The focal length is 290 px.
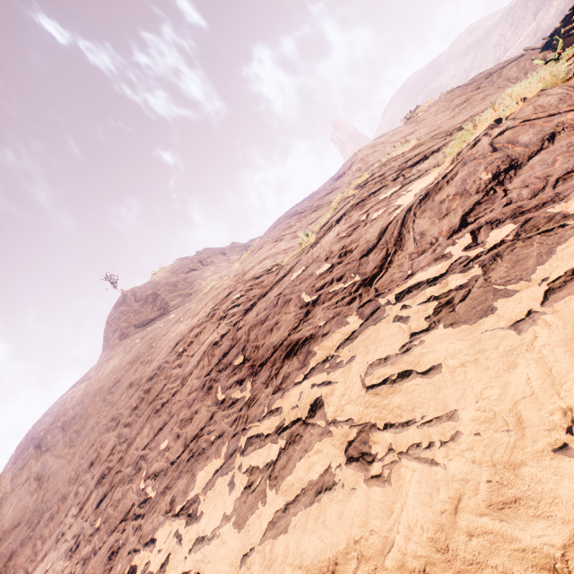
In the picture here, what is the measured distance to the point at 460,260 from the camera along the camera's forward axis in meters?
3.36

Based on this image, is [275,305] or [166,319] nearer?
[275,305]

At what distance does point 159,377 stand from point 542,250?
11.7 metres

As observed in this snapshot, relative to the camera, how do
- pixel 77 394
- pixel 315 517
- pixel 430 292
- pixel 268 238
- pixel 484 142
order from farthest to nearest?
1. pixel 77 394
2. pixel 268 238
3. pixel 484 142
4. pixel 430 292
5. pixel 315 517

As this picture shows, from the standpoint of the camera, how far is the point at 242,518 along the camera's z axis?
2.99 m

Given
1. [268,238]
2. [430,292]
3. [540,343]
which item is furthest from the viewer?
[268,238]

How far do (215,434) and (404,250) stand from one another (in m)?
4.74

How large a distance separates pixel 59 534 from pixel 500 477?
1471 cm

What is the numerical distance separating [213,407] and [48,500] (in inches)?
514

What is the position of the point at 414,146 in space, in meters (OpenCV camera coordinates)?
(4.23, -4.65, 9.50)

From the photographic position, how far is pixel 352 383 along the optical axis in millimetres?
3105

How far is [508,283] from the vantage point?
8.21 feet

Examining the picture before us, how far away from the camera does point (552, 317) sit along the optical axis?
1967 mm

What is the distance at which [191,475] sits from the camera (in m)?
5.10

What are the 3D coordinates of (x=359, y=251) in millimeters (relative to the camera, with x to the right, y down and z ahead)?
(1470, -721, 5844)

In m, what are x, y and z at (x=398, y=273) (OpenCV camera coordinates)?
(1.67, -0.21, 4.29)

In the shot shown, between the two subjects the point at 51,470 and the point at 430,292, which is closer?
the point at 430,292

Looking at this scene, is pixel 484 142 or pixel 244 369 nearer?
pixel 484 142

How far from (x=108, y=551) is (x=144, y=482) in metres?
1.26

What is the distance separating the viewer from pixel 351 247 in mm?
6305

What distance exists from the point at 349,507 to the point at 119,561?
5.93 metres

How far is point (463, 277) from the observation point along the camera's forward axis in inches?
121

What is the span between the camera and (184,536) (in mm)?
3842
